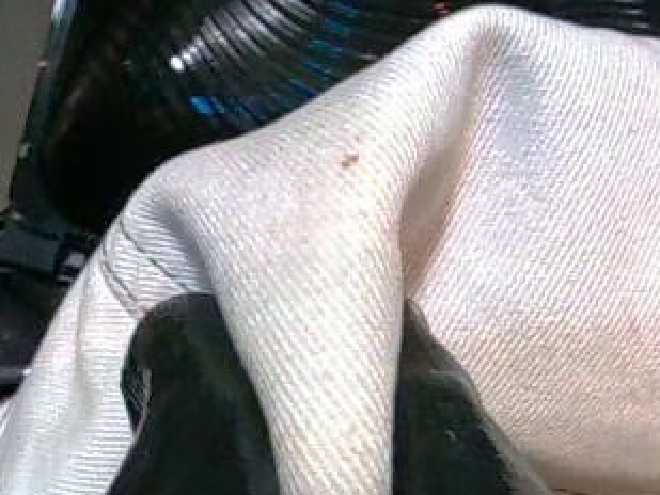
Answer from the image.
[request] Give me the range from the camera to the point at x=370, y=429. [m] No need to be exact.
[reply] 0.07 m
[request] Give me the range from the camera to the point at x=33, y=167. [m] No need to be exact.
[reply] 0.60 m
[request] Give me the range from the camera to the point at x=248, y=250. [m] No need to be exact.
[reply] 0.08 m
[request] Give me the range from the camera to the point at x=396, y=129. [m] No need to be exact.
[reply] 0.09 m
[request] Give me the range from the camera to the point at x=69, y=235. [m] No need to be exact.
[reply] 0.61 m
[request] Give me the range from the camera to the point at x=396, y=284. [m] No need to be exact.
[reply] 0.08 m
